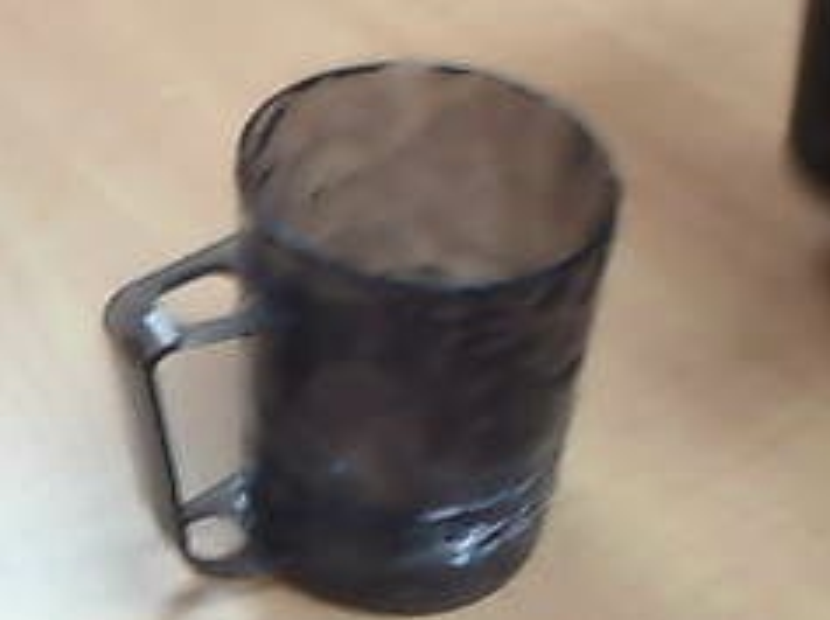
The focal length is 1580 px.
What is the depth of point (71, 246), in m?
0.430
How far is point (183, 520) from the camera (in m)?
0.344
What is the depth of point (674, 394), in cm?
41.5
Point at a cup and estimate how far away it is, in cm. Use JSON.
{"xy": [411, 334], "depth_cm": 29.2}
